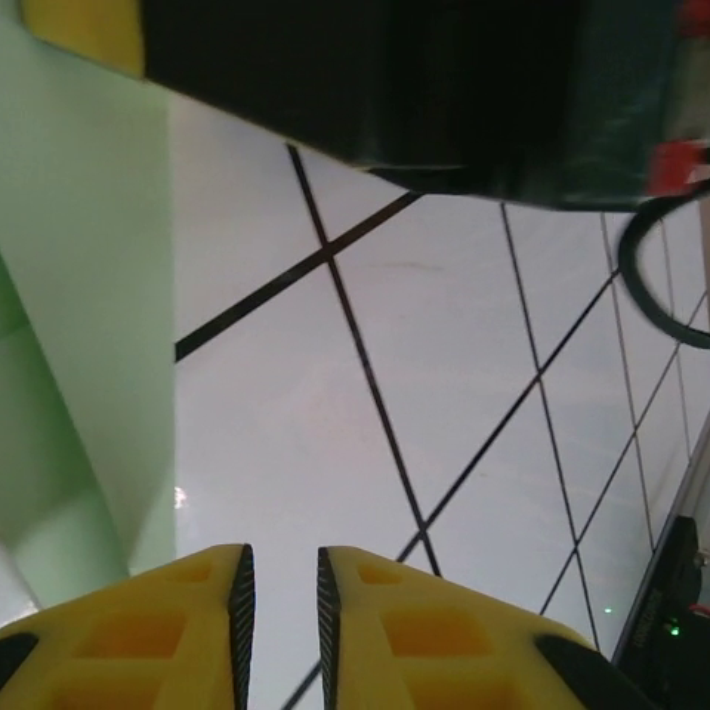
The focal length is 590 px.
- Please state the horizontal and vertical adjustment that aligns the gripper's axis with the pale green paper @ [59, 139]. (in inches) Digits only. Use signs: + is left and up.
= [1.7, 2.4]
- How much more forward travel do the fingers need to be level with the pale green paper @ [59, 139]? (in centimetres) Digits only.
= 4.6
